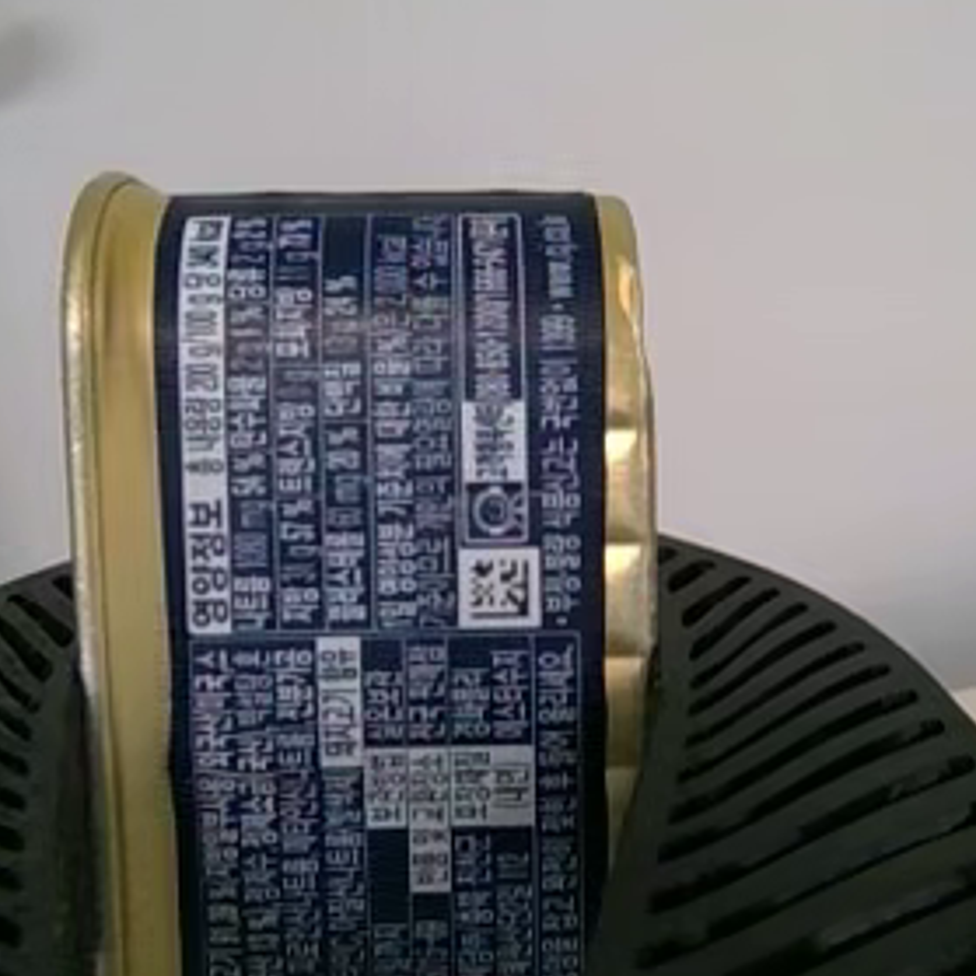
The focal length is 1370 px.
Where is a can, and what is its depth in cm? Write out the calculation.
Pixel: (362, 659)
Edges: (84, 683), (647, 660)
Size in the image = √((647 - 84)² + (683 - 660)²) = 563 px
Real size ≈ 4.4 cm
Distance = focal length × real size / size in the image = 1370 × 4.4 / 563 = 10.7 cm
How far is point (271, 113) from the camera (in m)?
0.48
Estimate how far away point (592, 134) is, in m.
0.52
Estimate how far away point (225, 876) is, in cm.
10.9
